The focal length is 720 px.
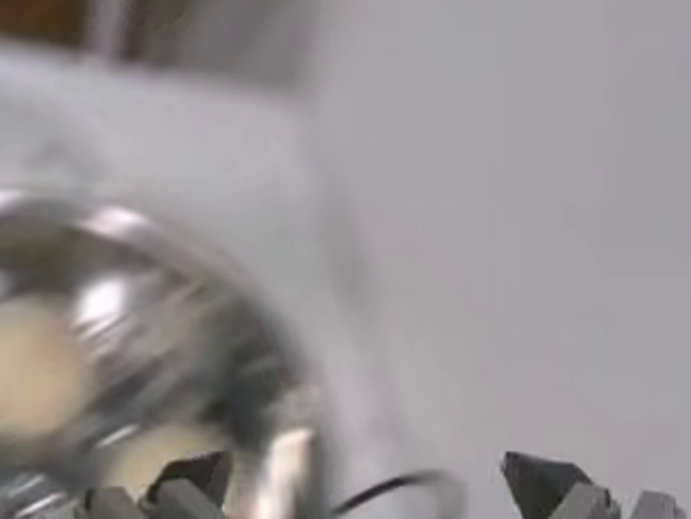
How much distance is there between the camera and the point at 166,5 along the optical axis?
5.159 feet

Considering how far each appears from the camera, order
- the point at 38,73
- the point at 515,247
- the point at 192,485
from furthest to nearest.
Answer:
1. the point at 38,73
2. the point at 515,247
3. the point at 192,485

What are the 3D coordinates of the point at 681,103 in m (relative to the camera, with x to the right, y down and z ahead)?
(0.177, -0.082, 0.382)

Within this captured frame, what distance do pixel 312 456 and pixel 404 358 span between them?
28.4cm

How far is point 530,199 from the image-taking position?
0.492 meters

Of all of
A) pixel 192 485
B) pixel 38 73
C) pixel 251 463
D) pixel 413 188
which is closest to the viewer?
pixel 192 485

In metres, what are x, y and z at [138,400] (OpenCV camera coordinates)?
(-0.117, 0.079, 0.397)

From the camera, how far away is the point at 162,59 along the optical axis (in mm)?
1606

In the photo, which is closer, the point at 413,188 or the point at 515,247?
the point at 515,247

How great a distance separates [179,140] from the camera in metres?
0.773

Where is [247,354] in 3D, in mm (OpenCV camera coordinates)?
(-54, 52, 389)

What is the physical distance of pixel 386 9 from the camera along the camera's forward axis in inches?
28.07

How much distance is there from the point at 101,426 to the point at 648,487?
0.298m

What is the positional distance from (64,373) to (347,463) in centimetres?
29.8

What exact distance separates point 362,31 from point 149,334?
1.519ft

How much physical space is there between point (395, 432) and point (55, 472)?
33.4cm

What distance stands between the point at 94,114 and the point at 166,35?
2.942 feet

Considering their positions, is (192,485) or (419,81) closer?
(192,485)

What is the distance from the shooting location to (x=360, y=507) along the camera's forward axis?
0.581m

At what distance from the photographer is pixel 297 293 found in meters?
0.703

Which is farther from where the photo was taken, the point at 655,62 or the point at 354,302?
the point at 354,302

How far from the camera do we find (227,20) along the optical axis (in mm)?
1182

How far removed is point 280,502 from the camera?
347mm
